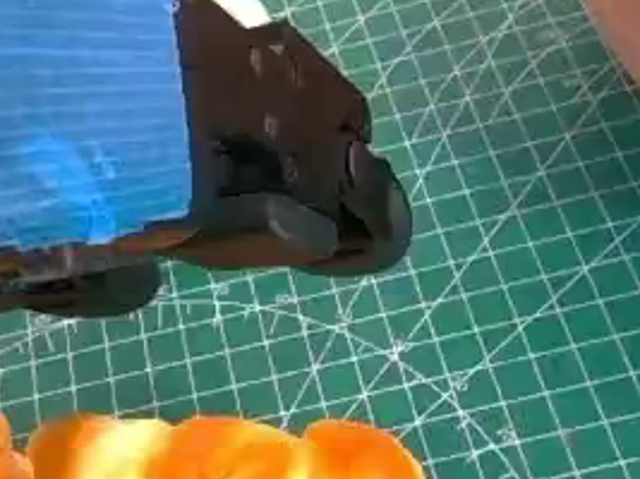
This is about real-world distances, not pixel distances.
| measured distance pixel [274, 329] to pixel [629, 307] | 8.1 centimeters. |
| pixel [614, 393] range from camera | 21.5 centimeters. |
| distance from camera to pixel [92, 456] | 16.3 centimeters. |
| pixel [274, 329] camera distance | 22.9 centimeters. |
